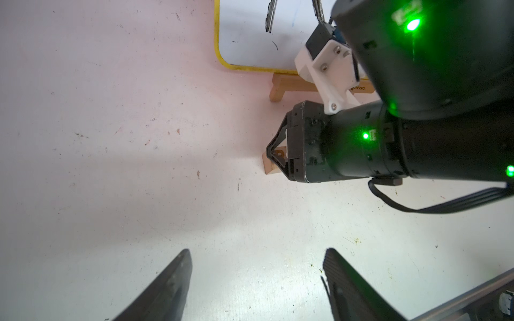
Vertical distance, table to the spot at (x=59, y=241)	0 in
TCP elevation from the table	6 in
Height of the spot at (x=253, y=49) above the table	3 in
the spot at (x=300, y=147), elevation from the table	5 in
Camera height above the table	10 in
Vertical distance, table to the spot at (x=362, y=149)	6 in
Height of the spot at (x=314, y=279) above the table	0 in
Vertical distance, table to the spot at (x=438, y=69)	8 in
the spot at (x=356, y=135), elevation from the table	6 in
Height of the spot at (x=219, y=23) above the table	4 in
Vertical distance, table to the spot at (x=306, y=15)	4 in
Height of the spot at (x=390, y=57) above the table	8 in
